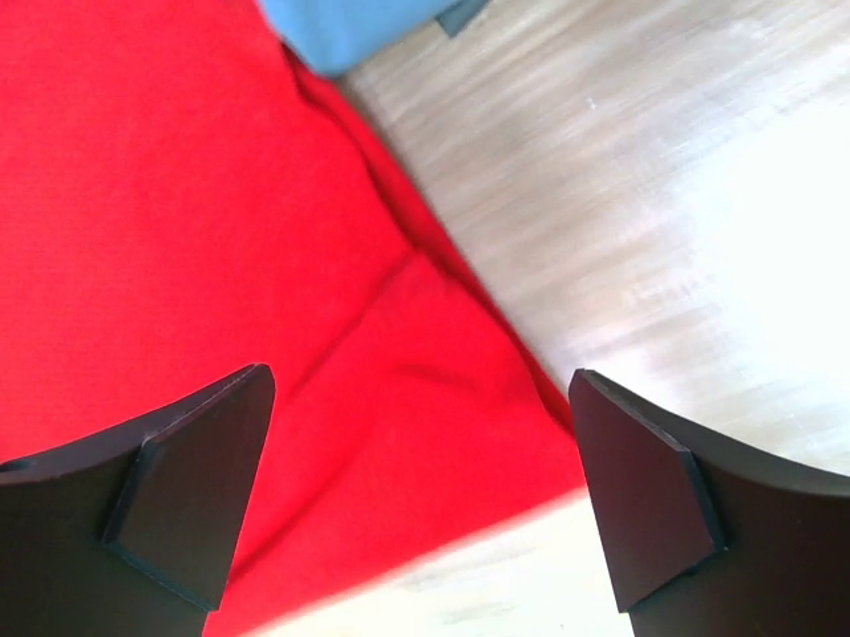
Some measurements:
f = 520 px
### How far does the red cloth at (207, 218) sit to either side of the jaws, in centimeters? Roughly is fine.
left 11 centimeters

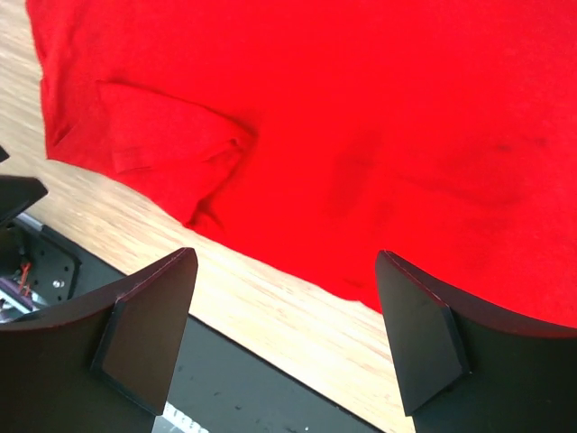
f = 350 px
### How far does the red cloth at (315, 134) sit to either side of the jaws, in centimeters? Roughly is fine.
right 2 centimeters

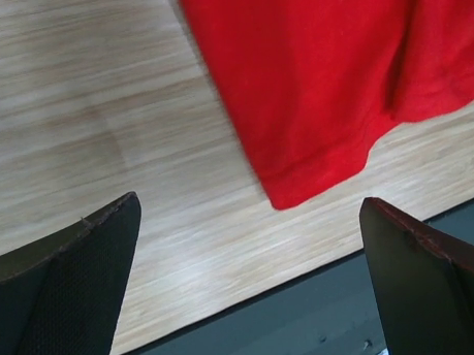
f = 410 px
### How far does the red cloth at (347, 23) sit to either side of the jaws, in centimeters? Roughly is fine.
right 4 centimeters

